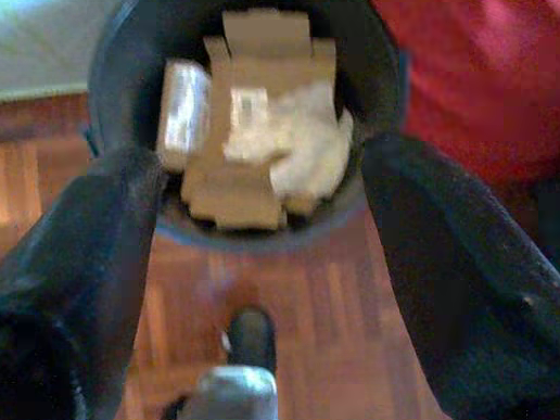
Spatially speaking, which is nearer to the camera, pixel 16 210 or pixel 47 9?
pixel 47 9

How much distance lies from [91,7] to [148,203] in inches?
17.53

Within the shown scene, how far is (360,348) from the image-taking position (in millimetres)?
673

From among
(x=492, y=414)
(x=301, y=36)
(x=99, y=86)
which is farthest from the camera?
(x=301, y=36)

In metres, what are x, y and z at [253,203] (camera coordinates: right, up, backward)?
(-0.031, 0.008, -0.503)

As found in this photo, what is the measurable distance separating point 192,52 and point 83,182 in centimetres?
50.3

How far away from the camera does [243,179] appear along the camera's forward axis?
1.726 feet

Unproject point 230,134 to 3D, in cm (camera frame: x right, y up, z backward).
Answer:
(-6.2, 9.4, -54.0)

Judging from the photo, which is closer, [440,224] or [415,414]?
[440,224]

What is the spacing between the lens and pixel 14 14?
1.415 feet

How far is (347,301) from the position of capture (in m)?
0.676

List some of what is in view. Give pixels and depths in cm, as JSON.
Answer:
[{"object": "black bin", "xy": [125, 36], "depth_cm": 42.0}, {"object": "crumpled white paper", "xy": [308, 145], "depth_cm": 53.4}]

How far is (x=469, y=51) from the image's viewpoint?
35.1cm

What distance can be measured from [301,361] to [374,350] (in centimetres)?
11.2

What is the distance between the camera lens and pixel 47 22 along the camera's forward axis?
454 mm

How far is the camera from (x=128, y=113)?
0.470 metres

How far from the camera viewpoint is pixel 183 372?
0.660 meters

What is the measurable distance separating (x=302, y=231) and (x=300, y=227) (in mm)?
11
